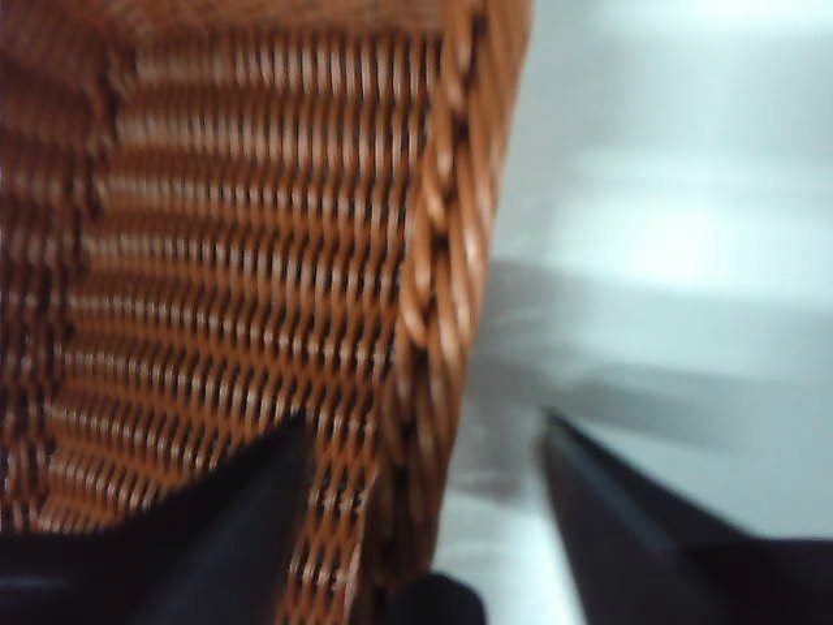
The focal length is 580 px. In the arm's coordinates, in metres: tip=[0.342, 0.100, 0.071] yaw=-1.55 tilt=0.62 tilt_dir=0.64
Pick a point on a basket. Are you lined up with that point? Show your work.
Basket: at (262, 261)
Going straight down, the gripper lands at: (431, 451)
Offset right in the picture ~ -0.076 m
Offset up in the picture ~ 0.054 m
Picture right, in the arm's axes = (cos(yaw), sin(yaw)) = (cos(-1.55), sin(-1.55)) = (0.021, -1.000)
Picture up, in the arm's axes = (-sin(yaw), cos(yaw)) = (1.000, 0.021)
Move = offset right * picture right + offset up * picture up = -0.076 * (0.021, -1.000) + 0.054 * (1.000, 0.021) = (0.052, 0.077) m
Goal = tip + move = (0.342, 0.100) + (0.052, 0.077) = (0.394, 0.177) m
Distance to move = sqrt(0.052**2 + 0.077**2) = 0.093 m
Lined up (within 0.02 m)? 0.093 >= 0.02, so no
